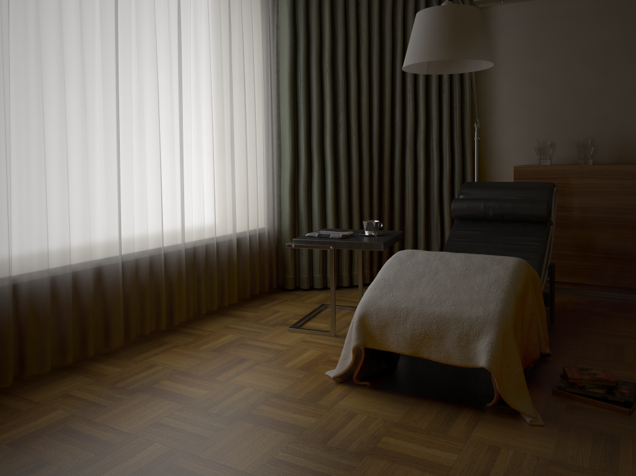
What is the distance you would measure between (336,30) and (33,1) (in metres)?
2.16

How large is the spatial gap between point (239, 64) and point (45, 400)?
7.38 ft

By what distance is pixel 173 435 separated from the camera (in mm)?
1990

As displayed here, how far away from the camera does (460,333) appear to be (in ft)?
6.93

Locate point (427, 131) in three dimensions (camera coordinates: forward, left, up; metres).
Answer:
(4.25, -0.85, 0.83)

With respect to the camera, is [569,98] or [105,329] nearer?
[105,329]

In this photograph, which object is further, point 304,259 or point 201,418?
point 304,259

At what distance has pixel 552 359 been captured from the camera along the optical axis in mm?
2665

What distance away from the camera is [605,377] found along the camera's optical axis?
2.24 meters

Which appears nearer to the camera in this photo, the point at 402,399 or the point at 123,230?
the point at 402,399

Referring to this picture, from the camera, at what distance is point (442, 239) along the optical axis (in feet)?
14.3

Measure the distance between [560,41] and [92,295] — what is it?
3.67 meters

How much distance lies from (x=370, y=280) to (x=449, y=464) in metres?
2.46

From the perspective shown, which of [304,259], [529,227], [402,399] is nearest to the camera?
[402,399]

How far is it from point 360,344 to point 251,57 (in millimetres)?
2203

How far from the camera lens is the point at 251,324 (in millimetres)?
3269

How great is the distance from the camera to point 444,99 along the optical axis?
13.7 feet

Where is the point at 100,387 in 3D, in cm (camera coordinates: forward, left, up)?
(241, 92, -63)

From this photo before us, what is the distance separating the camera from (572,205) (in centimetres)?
378

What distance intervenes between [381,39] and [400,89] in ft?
1.31

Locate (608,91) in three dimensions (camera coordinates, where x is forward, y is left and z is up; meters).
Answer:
(3.95, -2.12, 1.07)

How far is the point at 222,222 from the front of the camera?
11.4ft

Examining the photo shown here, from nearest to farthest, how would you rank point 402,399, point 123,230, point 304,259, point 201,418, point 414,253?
point 201,418 → point 402,399 → point 414,253 → point 123,230 → point 304,259
